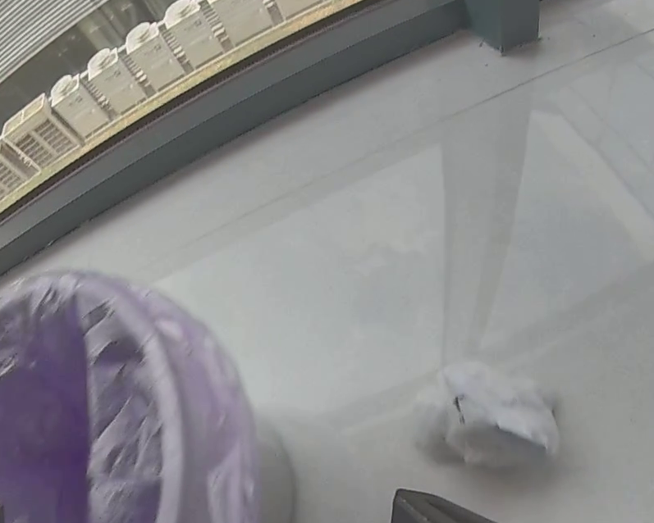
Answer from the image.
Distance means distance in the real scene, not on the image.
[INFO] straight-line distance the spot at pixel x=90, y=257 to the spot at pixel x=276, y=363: 340mm.
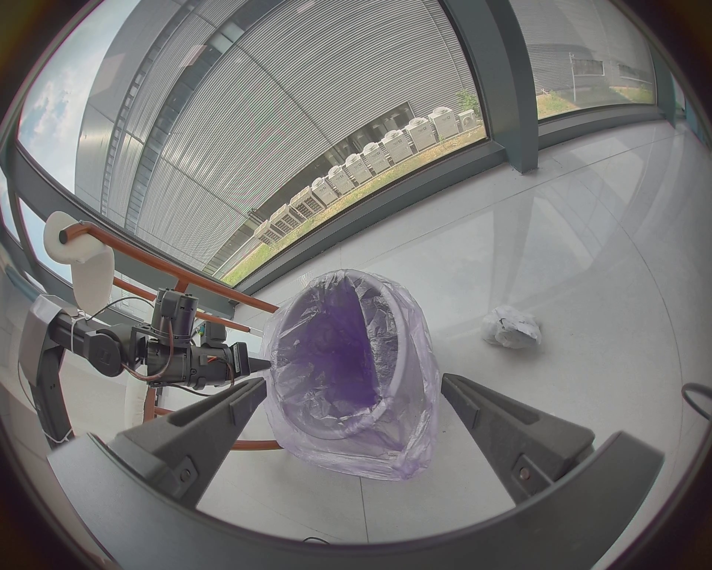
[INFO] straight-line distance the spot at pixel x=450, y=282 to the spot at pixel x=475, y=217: 200mm.
